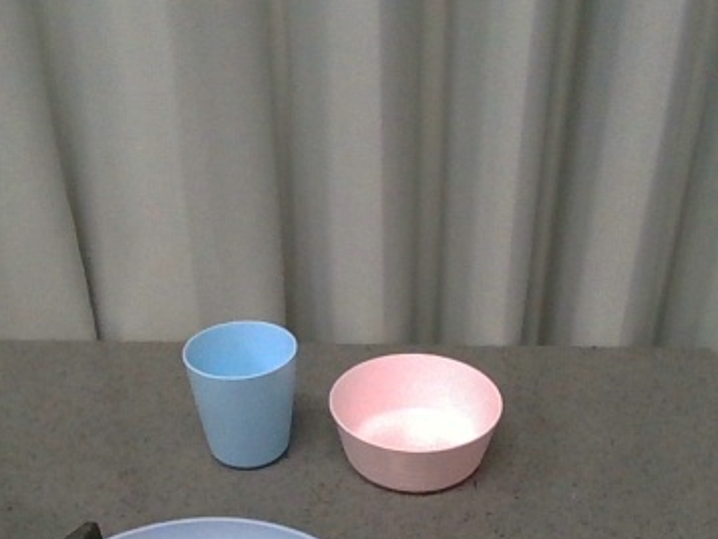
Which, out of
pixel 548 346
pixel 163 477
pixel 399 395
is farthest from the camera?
pixel 548 346

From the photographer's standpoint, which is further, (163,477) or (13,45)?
(13,45)

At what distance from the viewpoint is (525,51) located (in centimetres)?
61.7

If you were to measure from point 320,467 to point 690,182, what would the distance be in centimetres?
39.4

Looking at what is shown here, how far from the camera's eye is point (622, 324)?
2.320 ft

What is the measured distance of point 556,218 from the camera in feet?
2.290

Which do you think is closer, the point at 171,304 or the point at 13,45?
the point at 13,45

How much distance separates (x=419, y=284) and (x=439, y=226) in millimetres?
56

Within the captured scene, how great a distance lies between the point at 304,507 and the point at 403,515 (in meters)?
0.065

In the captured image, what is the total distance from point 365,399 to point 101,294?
10.92 inches

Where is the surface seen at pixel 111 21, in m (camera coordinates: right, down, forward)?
(-0.183, -0.182, 0.612)

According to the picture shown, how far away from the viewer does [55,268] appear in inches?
27.41

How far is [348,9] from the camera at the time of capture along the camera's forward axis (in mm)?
610

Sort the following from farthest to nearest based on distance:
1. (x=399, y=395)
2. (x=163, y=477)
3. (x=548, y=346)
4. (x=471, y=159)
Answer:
(x=548, y=346) → (x=471, y=159) → (x=399, y=395) → (x=163, y=477)

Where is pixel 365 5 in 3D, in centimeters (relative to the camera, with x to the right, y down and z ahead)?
(0.4, -19.0, 60.5)

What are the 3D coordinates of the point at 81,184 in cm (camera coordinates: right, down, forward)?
(-23.2, -7.1, 67.8)

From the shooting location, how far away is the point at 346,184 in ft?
2.179

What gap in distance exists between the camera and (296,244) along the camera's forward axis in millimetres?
704

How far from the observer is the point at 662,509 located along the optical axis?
1.665ft

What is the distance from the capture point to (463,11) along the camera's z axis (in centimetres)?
63.1

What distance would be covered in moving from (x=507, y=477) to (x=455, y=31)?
13.40 inches

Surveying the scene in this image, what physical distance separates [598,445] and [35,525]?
1.292 feet
